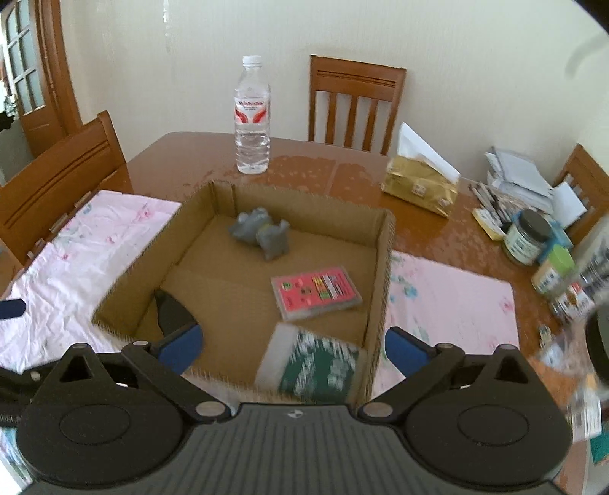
(1) For this image, determine the depth of point [154, 362].
Solution: roughly 2.9 inches
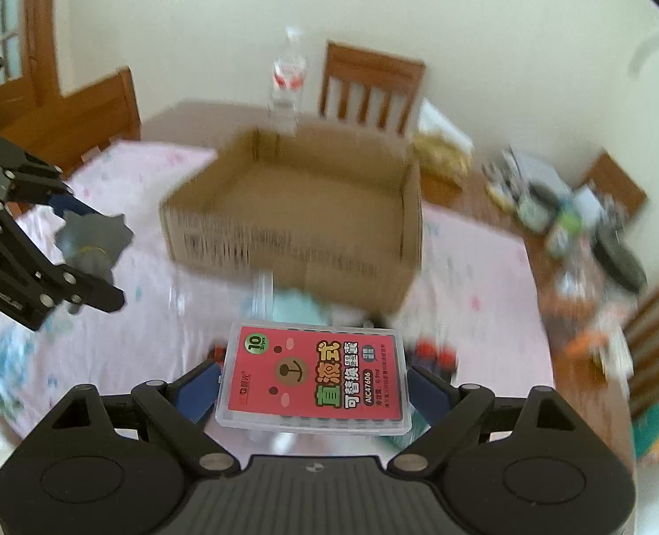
(2) For this image, determine the depth of point [161, 183].
Solution: roughly 17.1 inches
